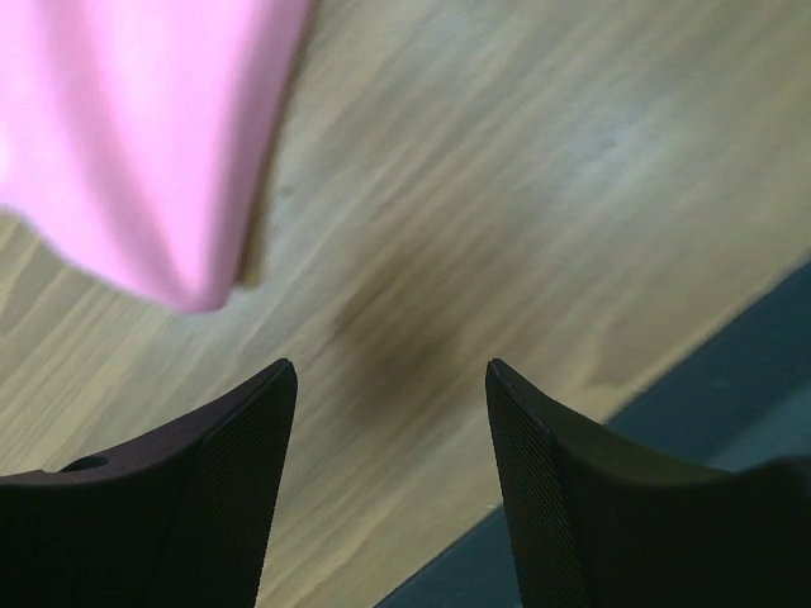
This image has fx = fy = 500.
How much do the fingers need to go left or right to get in line with the pink cloth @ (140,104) (cm)? Round it. Say it as you would aloud.
=> Eight centimetres left.
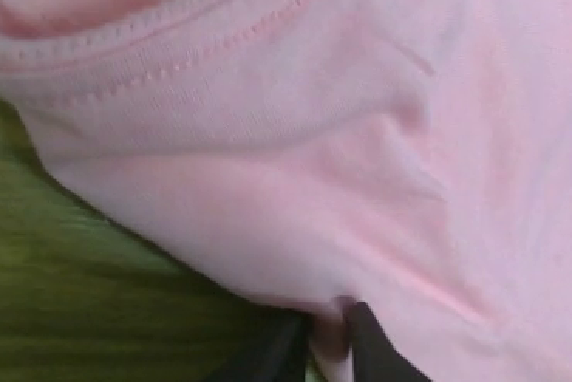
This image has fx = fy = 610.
How much do the fingers need to go left or right to get in line with the pink cloth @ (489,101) (cm)? Round it. Say it as you would aloud.
=> Five centimetres right.
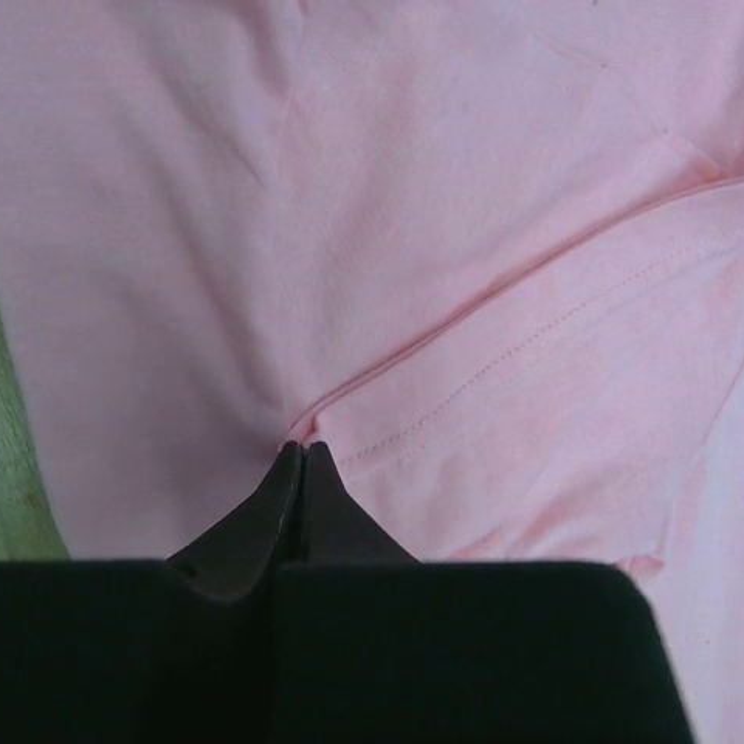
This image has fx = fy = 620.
How much do the fingers need to go left or right to get in line with the pink cloth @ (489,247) (cm)? Round it. Say it as you would aloud.
=> Five centimetres right.
